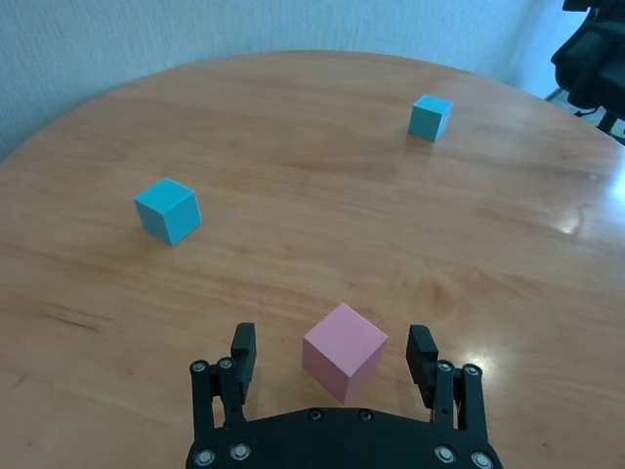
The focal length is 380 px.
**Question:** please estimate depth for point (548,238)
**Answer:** 28.3 cm

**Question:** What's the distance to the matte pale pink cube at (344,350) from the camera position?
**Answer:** 18.0 cm

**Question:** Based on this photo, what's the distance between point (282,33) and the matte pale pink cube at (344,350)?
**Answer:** 56.5 cm

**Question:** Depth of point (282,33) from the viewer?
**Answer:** 60.0 cm

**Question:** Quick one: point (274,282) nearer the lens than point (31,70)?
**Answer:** yes

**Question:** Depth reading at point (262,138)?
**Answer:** 37.7 cm

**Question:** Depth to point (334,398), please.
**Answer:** 19.6 cm

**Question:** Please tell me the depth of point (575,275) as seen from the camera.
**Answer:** 25.9 cm

